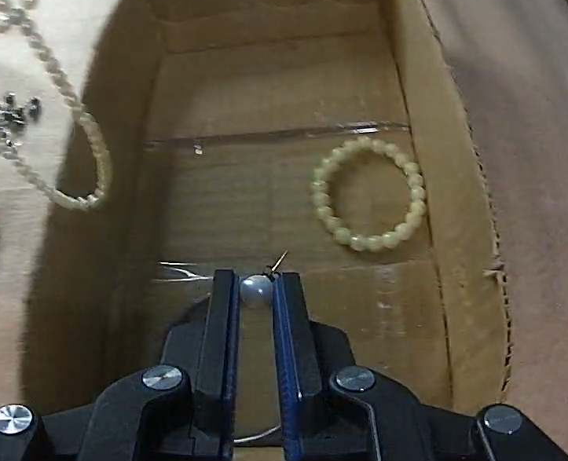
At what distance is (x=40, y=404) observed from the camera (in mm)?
159

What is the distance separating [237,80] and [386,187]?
0.380 ft

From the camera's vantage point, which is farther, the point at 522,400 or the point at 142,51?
the point at 142,51

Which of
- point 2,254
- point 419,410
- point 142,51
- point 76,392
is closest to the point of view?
point 419,410

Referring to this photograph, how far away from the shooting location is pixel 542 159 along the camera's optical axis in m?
0.246

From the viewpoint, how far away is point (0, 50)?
35.1 cm

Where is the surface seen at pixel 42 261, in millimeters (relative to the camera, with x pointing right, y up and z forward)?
(-95, -15, 176)

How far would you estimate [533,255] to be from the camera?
22.1 cm

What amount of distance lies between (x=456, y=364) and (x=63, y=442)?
160 millimetres

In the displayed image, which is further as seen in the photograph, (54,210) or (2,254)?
(2,254)

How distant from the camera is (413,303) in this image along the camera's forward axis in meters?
0.208

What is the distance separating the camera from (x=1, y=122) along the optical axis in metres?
0.308

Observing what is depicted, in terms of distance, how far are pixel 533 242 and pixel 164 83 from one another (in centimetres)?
23.7

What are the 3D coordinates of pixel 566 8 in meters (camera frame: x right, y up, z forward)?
(0.234, 0.168, 0.312)

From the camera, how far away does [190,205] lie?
0.818 feet

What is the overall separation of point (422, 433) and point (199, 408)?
3.7 centimetres

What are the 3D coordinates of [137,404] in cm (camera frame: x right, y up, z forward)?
(-2.4, -3.0, 7.5)

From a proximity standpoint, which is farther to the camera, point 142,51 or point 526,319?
point 142,51

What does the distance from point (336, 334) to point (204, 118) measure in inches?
8.02

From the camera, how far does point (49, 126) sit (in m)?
0.299

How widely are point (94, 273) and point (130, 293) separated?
0.90 inches

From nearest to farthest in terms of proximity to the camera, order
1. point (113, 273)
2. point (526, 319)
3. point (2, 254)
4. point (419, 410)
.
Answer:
1. point (419, 410)
2. point (526, 319)
3. point (113, 273)
4. point (2, 254)

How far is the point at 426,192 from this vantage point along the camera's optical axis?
0.230 m
